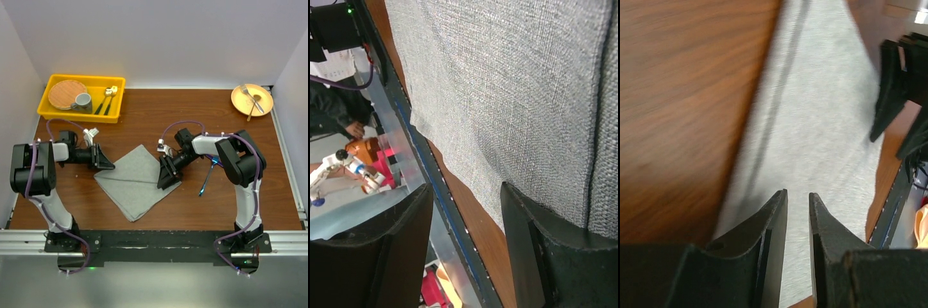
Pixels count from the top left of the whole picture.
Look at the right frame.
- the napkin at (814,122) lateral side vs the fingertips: right
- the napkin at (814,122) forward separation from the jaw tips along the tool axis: 8cm
